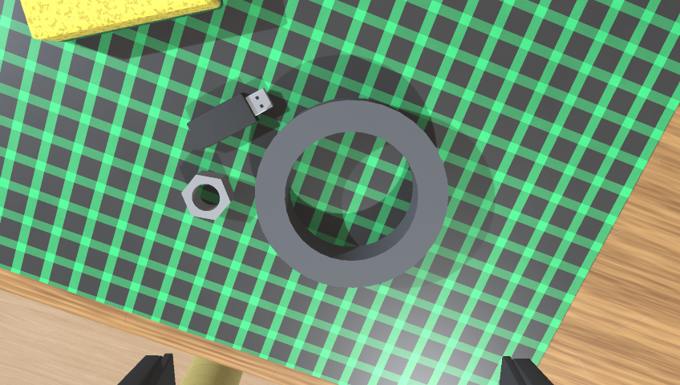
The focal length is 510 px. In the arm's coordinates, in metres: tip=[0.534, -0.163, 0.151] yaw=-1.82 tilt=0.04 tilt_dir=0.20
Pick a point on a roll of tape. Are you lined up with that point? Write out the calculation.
Roll of tape: pixel (377, 253)
Spot straight below the gripper: (344, 189)
Error right in the picture ≈ 0.020 m
Error up in the picture ≈ -0.033 m
Picture right, in the arm's axes = (cos(yaw), sin(yaw)) = (cos(-1.82), sin(-1.82)) = (-0.247, -0.969)
Picture up, in the arm's axes = (-sin(yaw), cos(yaw)) = (0.969, -0.247)
Move = error right · picture right + error up · picture up = 0.020 · (-0.247, -0.969) + (-0.033) · (0.969, -0.247) = (-0.037, -0.011) m
New position = tip + move = (0.534, -0.163) + (-0.037, -0.011) = (0.497, -0.174) m
Length of the move = √((-0.037)² + (-0.011)²) = 0.039 m
Lined up (within 0.02 m)? 0.039 ≥ 0.02, so no
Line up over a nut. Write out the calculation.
Nut: pixel (198, 204)
Spot straight below the gripper: (344, 189)
Error right in the picture ≈ -0.088 m
Error up in the picture ≈ -0.007 m
Picture right, in the arm's axes = (cos(yaw), sin(yaw)) = (cos(-1.82), sin(-1.82)) = (-0.247, -0.969)
Picture up, in the arm's axes = (-sin(yaw), cos(yaw)) = (0.969, -0.247)
Move = error right · picture right + error up · picture up = -0.088 · (-0.247, -0.969) + (-0.007) · (0.969, -0.247) = (0.015, 0.087) m
New position = tip + move = (0.534, -0.163) + (0.015, 0.087) = (0.549, -0.076) m
Length of the move = √(0.015² + 0.087²) = 0.088 m
Lined up before moving (within 0.02 m)? 0.088 ≥ 0.02, so no
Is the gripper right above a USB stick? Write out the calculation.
USB stick: pixel (228, 118)
Spot straight below the gripper: (344, 189)
Error right in the picture ≈ -0.067 m
Error up in the picture ≈ 0.045 m
Picture right, in the arm's axes = (cos(yaw), sin(yaw)) = (cos(-1.82), sin(-1.82)) = (-0.247, -0.969)
Picture up, in the arm's axes = (-sin(yaw), cos(yaw)) = (0.969, -0.247)
Move = error right · picture right + error up · picture up = -0.067 · (-0.247, -0.969) + 0.045 · (0.969, -0.247) = (0.060, 0.054) m
New position = tip + move = (0.534, -0.163) + (0.060, 0.054) = (0.594, -0.109) m
Length of the move = √(0.060² + 0.054²) = 0.081 m
Lined up (within 0.02 m)? 0.081 ≥ 0.02, so no
